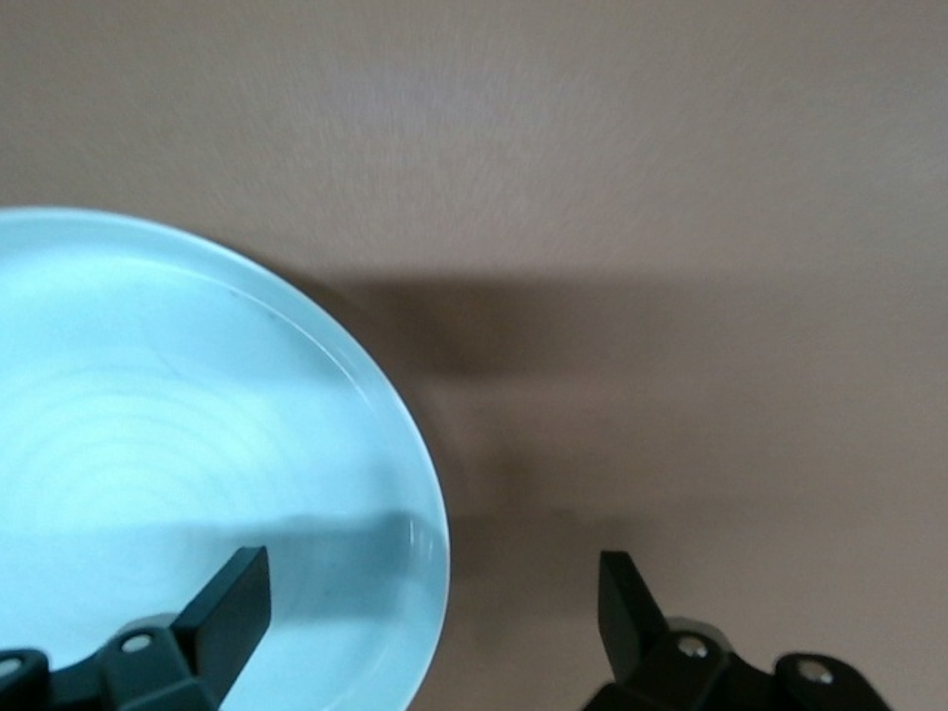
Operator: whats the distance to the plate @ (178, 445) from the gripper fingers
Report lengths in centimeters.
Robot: roughly 8.2 cm
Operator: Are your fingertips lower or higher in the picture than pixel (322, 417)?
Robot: lower
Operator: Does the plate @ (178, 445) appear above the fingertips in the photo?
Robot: yes
